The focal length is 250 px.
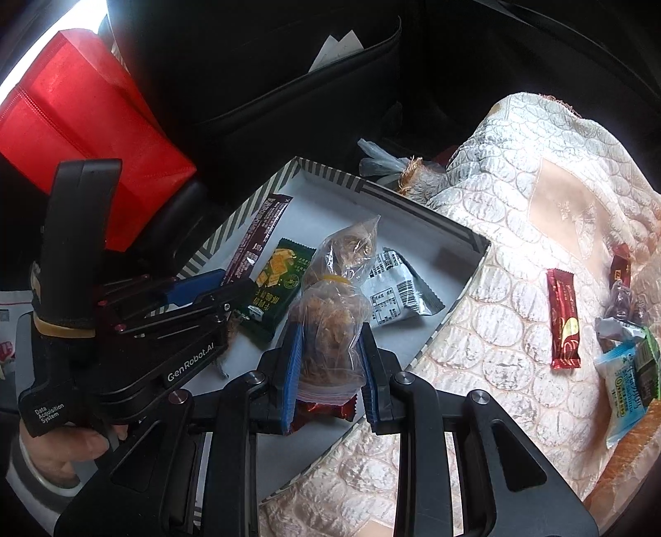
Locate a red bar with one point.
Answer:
(564, 322)

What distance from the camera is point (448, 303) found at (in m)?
0.174

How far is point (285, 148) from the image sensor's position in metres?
0.302

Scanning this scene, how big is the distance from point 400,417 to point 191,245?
0.999ft

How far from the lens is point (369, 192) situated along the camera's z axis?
21.8 cm

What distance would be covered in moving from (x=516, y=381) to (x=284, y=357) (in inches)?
6.33

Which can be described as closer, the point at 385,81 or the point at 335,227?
the point at 335,227

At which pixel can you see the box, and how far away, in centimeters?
(413, 211), 19.2 centimeters

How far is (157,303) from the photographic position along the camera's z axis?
15.3cm

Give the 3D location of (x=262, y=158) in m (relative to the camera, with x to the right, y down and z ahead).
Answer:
(-0.081, -0.139, 0.290)

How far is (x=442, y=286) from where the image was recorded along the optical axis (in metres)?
0.181

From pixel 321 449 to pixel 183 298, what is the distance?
5.90 inches

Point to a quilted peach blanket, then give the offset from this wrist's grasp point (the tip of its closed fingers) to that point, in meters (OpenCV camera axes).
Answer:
(537, 215), offset (0.213, -0.092, 0.059)

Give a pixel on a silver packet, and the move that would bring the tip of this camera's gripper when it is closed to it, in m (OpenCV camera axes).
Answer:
(397, 289), offset (0.046, -0.023, 0.038)

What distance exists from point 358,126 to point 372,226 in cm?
31.5

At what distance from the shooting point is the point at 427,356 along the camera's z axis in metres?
0.161

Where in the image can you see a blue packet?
(624, 384)

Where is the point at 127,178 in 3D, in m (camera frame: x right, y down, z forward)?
(-0.213, -0.097, 0.194)

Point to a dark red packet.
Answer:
(322, 411)

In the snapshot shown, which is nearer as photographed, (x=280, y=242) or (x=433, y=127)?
(x=280, y=242)

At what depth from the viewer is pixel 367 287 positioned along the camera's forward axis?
178 millimetres

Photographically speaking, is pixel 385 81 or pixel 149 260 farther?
pixel 385 81

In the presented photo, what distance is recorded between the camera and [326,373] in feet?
0.351
